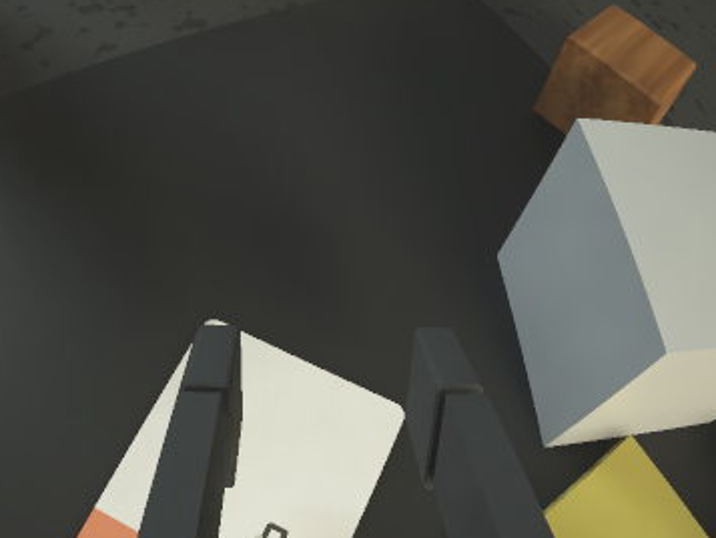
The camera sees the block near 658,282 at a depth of 12cm.
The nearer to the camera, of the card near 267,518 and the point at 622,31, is the card near 267,518.
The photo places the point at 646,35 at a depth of 20cm.
